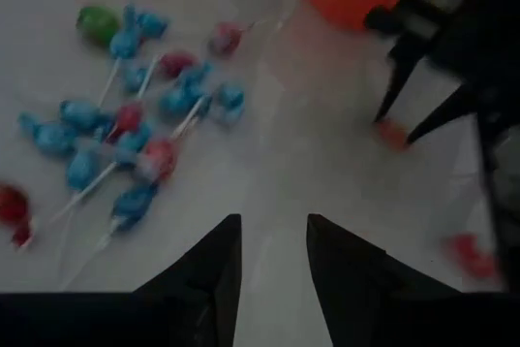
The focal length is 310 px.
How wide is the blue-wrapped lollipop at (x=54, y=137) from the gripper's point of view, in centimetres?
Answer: approx. 1.9 cm
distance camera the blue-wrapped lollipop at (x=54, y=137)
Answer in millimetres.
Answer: approx. 199 mm
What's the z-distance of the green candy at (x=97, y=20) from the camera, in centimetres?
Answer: approx. 25.3 cm
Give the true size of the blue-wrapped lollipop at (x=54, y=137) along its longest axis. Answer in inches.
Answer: approx. 1.5 in
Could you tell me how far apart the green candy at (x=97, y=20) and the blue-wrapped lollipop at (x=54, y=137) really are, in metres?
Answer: approx. 0.114 m
